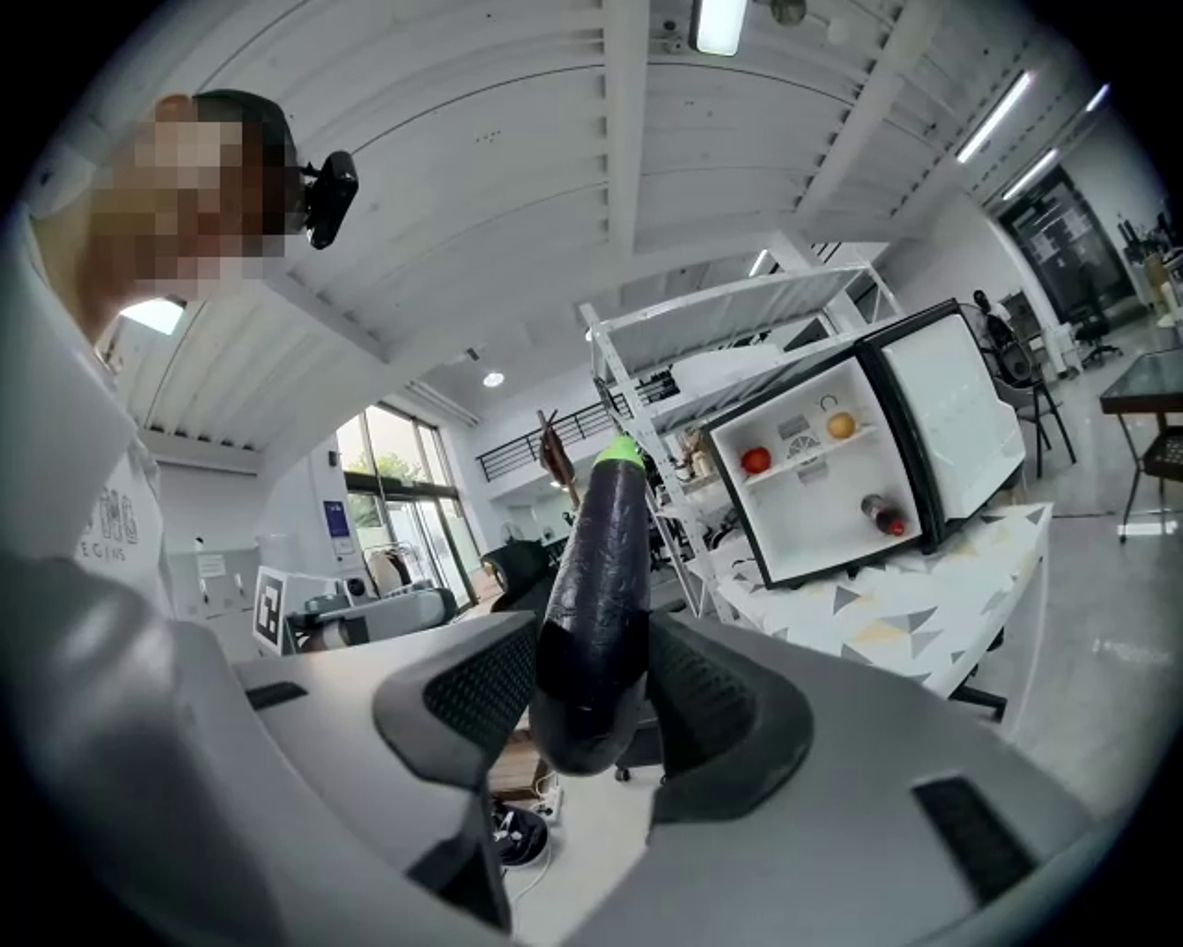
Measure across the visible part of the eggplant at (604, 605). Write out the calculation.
Actual size ≈ 4.0 cm
Edge pixels: (550, 600), (650, 610)
Apparent size = sqrt((650 - 550)^2 + (610 - 600)^2) = 100 px
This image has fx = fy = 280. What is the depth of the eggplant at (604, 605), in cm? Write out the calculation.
Depth = focal length * actual size / apparent size = 280 * 4.0 / 100 = 11.2 cm
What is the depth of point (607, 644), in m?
0.096
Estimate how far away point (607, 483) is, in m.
0.127
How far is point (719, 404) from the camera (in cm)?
150.9
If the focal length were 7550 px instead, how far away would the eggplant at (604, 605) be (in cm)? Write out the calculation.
Depth = focal length * actual size / apparent size = 7550 * 4.0 / 100 = 302.0 cm
